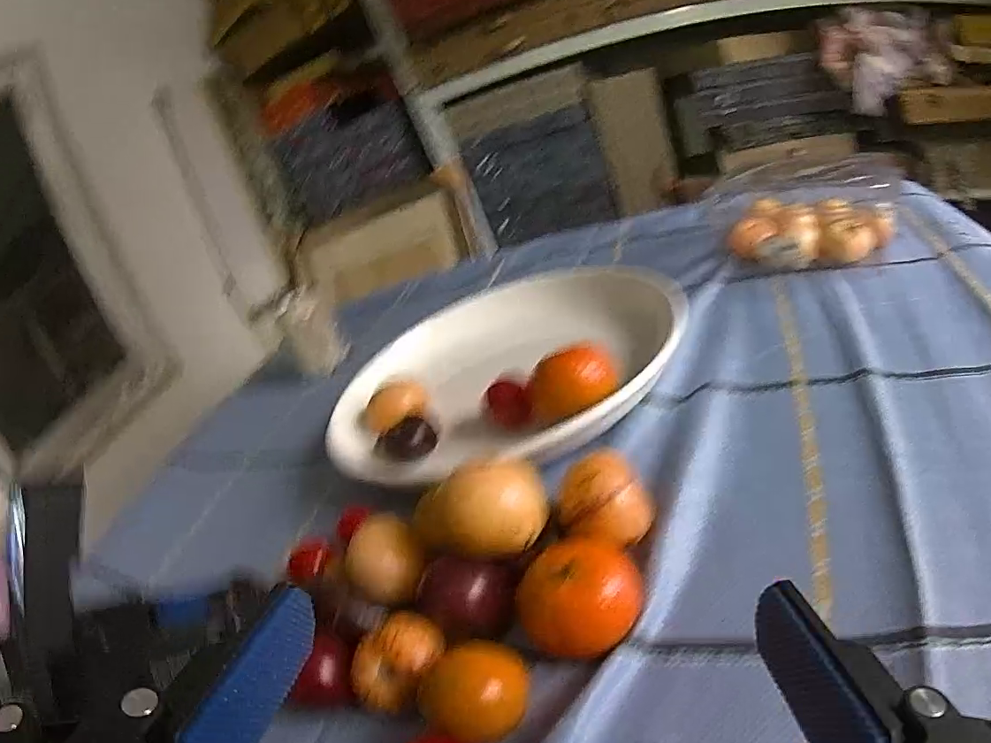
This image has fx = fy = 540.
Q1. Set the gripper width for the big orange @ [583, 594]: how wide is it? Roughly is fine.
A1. 0.05 metres

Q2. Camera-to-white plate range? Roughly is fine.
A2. 0.46 metres

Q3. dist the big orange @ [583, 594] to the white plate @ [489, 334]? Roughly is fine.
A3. 0.31 metres

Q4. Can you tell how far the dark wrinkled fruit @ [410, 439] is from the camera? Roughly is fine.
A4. 0.33 metres

